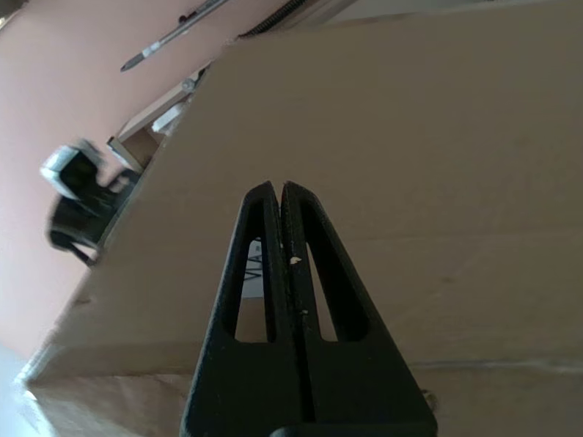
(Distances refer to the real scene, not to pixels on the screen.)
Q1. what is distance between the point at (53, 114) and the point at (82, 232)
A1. roughly 0.95 meters

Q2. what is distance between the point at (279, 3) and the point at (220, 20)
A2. roughly 0.16 meters

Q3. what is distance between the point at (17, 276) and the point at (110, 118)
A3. roughly 0.66 meters

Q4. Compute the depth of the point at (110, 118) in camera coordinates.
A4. roughly 1.30 meters

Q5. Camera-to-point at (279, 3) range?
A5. roughly 1.19 meters

